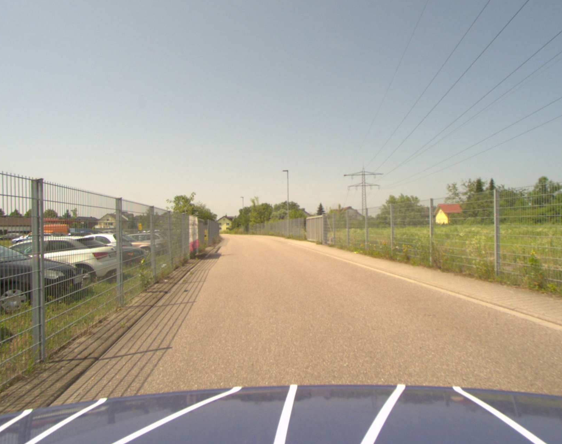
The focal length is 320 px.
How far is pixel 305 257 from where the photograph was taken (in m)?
14.9

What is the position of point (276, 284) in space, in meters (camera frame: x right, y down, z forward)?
(-0.10, 1.72, 8.74)

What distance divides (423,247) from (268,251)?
10933mm

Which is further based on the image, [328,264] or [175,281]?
[328,264]

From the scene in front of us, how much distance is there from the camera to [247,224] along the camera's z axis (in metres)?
62.7

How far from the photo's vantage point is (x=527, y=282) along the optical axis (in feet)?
20.0

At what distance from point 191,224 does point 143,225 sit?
26.2 ft

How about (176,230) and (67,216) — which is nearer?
(67,216)

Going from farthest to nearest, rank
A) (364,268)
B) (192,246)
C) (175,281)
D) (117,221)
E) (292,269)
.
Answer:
(192,246) > (292,269) > (364,268) > (175,281) > (117,221)

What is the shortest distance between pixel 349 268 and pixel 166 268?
20.0ft

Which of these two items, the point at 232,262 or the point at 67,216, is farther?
the point at 232,262

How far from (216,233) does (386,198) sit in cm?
4557

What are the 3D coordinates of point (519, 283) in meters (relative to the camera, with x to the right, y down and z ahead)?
(5.09, 1.30, 6.52)

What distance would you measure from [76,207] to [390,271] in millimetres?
8335

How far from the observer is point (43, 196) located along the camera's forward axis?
387 cm

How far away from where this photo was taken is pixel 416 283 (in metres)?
7.85

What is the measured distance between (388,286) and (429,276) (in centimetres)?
174

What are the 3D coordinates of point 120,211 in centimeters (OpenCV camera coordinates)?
(-312, -21, 635)

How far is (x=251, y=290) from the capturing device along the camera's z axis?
8.04 metres

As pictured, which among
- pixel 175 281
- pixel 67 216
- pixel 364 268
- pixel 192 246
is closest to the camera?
pixel 67 216

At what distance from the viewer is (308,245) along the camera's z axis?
906 inches

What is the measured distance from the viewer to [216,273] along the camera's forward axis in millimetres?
11390

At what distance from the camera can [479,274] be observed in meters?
7.32
